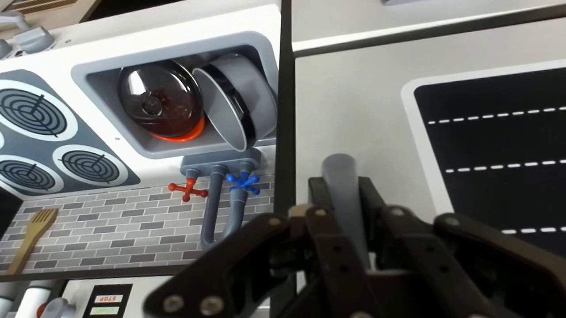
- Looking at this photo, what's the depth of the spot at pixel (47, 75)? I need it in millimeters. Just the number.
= 404
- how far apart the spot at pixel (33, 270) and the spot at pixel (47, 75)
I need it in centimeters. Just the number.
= 34.8
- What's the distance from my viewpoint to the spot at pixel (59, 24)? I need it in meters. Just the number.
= 0.474
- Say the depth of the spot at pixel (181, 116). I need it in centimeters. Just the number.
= 46.6
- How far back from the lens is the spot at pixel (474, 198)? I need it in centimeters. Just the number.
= 17.2
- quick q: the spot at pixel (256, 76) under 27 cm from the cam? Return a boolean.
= False
